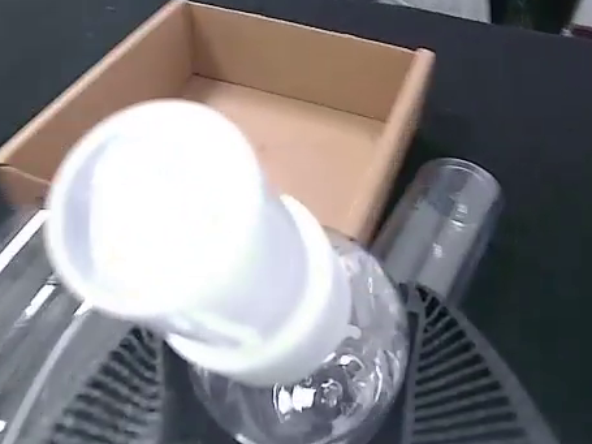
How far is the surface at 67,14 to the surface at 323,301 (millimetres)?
roughly 364 millimetres
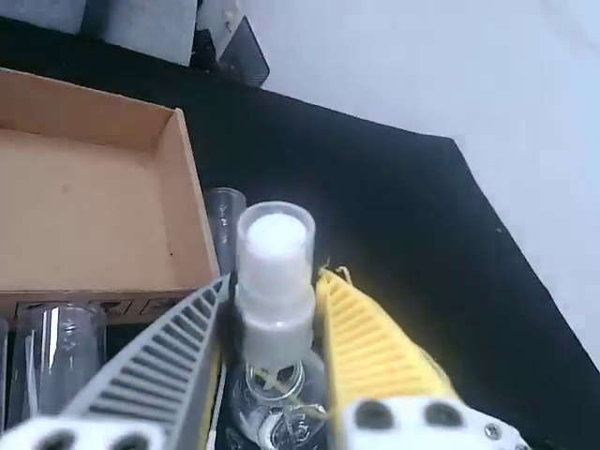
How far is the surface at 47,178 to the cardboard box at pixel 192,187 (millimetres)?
roughly 102 millimetres
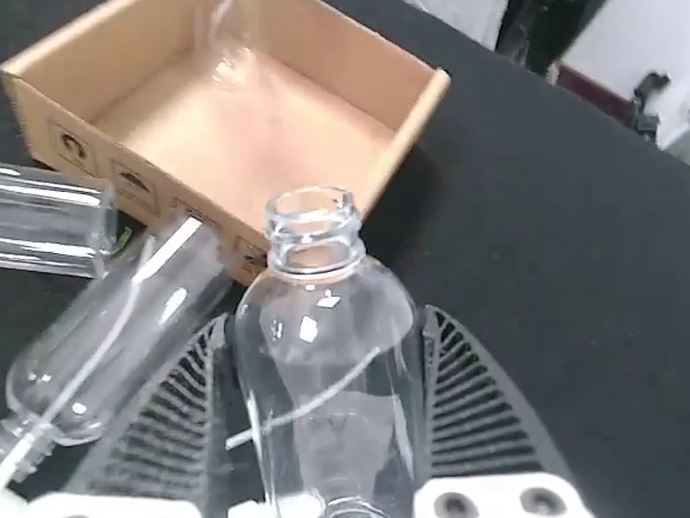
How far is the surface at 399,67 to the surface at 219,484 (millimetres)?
roughly 282 millimetres
